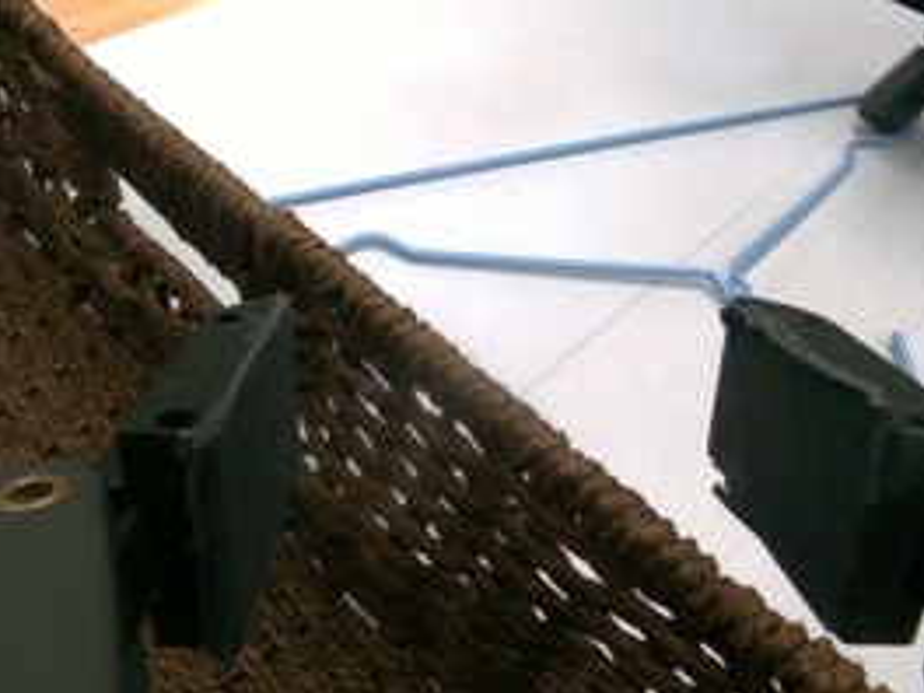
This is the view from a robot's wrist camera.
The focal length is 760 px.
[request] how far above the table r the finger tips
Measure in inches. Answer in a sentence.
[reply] The tool tip's height over the table is 5.4 inches.
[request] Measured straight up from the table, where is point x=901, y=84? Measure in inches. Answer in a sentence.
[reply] Measured up from the table, point x=901, y=84 is at 1.2 inches.
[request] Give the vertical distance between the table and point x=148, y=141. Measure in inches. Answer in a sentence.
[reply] Measured up from the table, point x=148, y=141 is at 4.3 inches.
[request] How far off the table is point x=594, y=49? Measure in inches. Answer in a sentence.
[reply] Point x=594, y=49 is 0.0 inches above the table.
